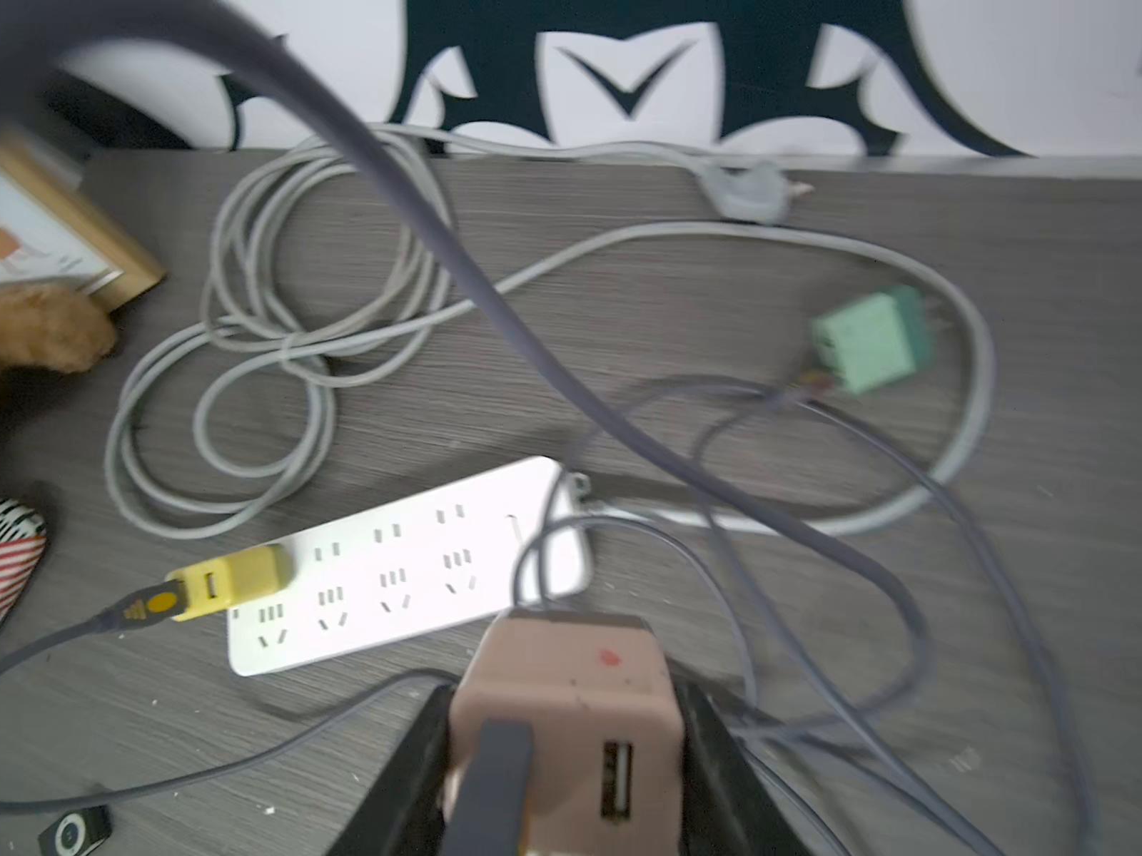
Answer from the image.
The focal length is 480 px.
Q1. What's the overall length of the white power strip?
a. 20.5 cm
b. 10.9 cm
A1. a. 20.5 cm

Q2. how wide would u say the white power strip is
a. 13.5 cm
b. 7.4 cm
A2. b. 7.4 cm

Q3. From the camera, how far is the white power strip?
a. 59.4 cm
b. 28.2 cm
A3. b. 28.2 cm

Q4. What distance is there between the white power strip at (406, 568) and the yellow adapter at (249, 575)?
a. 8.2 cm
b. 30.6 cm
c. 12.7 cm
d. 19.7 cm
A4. a. 8.2 cm

